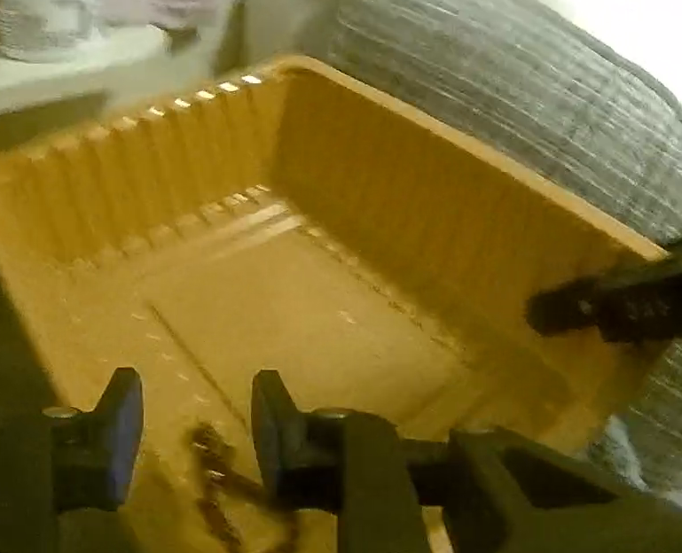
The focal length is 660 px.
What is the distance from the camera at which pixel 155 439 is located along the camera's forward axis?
0.795ft

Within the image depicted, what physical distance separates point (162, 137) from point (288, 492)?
26.7 cm

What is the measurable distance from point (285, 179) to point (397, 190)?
3.16 inches

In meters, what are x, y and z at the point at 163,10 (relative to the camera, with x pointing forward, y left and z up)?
(0.390, 0.110, 0.172)

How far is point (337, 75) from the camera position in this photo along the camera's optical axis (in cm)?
34.5

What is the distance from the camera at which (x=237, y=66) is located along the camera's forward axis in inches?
20.30

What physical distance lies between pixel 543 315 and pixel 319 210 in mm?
143

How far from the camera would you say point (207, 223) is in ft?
1.162

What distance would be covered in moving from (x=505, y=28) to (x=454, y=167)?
11.2 cm

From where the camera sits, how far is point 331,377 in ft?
0.910

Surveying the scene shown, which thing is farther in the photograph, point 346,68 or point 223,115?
point 346,68

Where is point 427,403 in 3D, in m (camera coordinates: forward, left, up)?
(0.271, -0.037, -0.052)

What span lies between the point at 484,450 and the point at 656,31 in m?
0.817

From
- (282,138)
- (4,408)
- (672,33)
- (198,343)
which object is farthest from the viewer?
(672,33)

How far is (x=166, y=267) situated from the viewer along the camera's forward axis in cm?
32.5

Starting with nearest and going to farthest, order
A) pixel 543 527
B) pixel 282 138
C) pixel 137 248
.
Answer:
pixel 543 527
pixel 137 248
pixel 282 138

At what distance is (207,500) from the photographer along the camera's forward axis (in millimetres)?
223

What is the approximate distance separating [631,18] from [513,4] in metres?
0.420

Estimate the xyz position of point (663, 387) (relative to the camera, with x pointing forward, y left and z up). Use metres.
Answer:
(0.310, -0.169, -0.059)

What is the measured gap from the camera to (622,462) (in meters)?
0.303

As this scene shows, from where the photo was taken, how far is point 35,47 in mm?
297

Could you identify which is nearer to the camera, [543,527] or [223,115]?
[543,527]

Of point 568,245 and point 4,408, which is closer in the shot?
point 4,408
